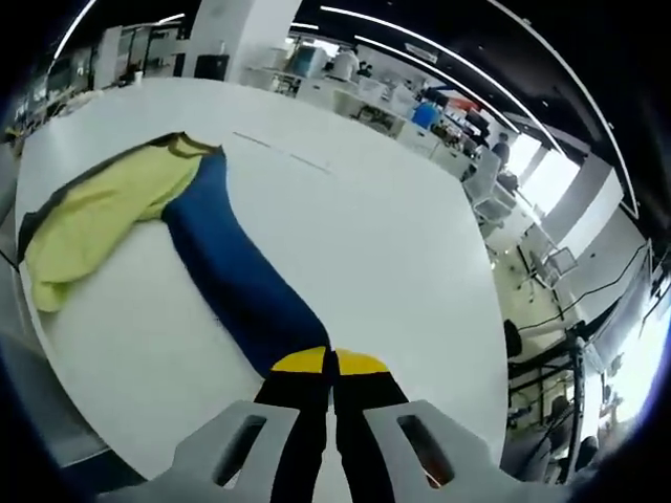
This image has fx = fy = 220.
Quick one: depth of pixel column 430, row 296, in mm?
317 millimetres
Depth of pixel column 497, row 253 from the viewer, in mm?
2270 millimetres
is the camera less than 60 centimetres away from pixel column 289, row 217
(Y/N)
Y
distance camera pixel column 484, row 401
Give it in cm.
21.4 centimetres
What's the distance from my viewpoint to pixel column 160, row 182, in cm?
27.2 centimetres
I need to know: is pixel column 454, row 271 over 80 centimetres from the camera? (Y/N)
N
